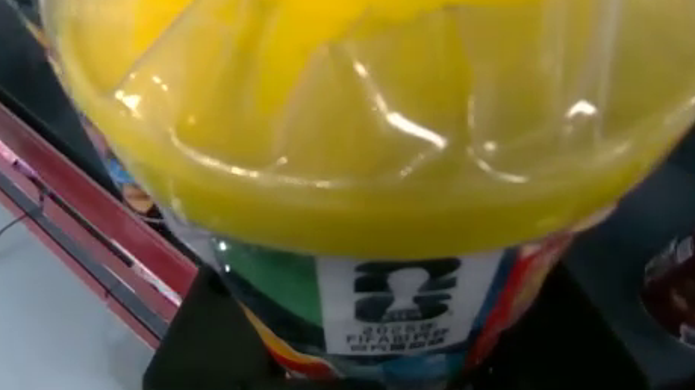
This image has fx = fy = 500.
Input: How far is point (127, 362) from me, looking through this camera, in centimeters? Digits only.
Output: 113.7
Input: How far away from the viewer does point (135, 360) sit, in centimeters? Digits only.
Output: 114.0
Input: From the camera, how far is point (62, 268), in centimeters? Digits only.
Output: 122.9
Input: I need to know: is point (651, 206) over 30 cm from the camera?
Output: yes
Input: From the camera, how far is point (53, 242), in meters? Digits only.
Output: 1.225
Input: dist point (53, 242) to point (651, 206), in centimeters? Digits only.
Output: 128.4
